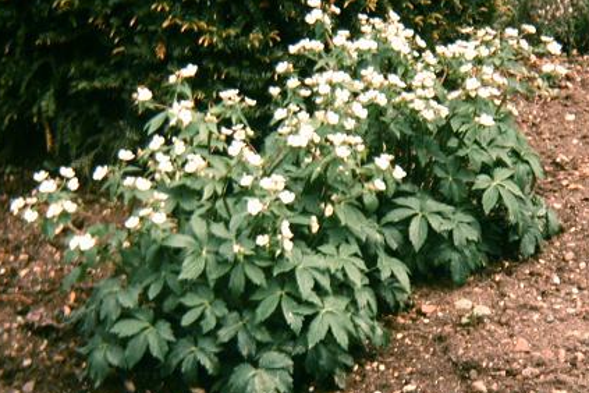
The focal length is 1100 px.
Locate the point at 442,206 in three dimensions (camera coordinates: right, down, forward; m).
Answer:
(0.53, 0.04, 3.90)

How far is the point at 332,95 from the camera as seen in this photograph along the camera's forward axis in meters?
4.02

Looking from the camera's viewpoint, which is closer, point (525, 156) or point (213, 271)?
point (213, 271)

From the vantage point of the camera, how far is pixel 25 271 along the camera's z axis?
13.9 feet

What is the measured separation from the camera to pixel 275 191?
3.52 m

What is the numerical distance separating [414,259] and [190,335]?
930 millimetres

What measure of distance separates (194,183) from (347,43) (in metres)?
0.90

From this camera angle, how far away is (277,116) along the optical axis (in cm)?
385

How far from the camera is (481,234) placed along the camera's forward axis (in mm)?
4131

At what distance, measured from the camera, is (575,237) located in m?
4.22

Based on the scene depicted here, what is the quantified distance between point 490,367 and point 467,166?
827 millimetres

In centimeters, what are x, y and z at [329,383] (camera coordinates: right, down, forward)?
(12, 62, 364)

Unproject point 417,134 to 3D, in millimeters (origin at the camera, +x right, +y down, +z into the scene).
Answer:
(454, -230, 4040)

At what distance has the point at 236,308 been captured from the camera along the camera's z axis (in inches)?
141

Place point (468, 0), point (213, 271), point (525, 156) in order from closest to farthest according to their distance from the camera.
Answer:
point (213, 271) < point (525, 156) < point (468, 0)

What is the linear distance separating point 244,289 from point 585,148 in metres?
1.97

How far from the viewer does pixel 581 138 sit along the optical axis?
4915 mm

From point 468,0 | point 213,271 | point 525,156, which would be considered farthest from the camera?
point 468,0

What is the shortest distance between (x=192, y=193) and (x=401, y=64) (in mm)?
1042

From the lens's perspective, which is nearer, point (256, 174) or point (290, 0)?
point (256, 174)

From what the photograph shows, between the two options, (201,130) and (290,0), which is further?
(290,0)

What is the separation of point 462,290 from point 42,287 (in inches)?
61.7

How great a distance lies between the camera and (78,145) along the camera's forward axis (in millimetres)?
4596
